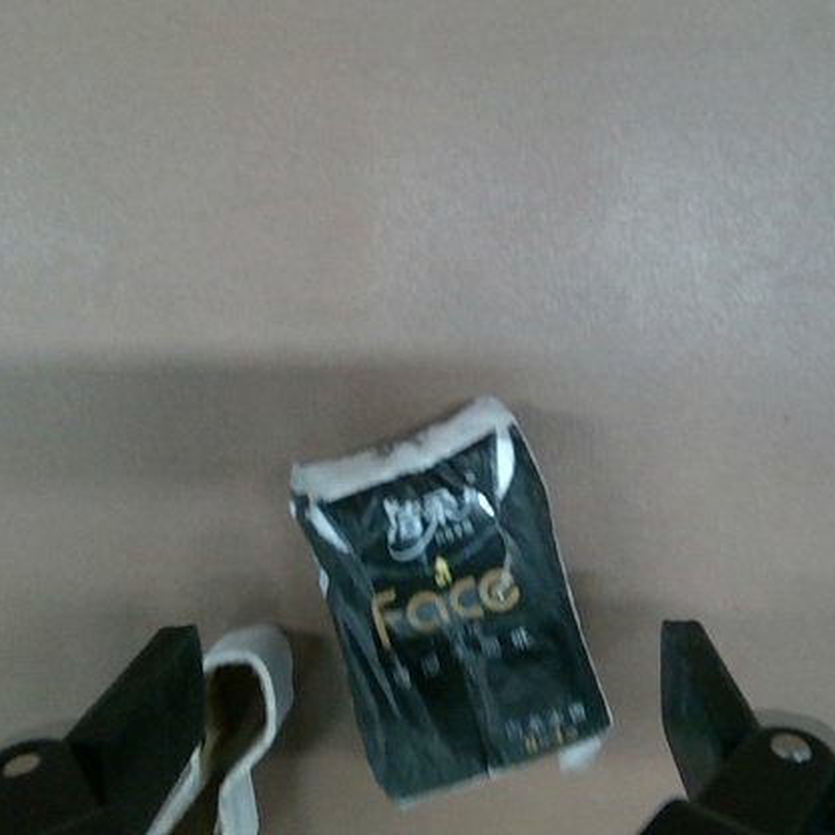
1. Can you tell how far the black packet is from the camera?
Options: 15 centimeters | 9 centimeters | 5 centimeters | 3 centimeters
15 centimeters
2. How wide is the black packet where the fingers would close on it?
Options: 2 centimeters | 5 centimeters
5 centimeters
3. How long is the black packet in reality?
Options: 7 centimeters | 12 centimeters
7 centimeters
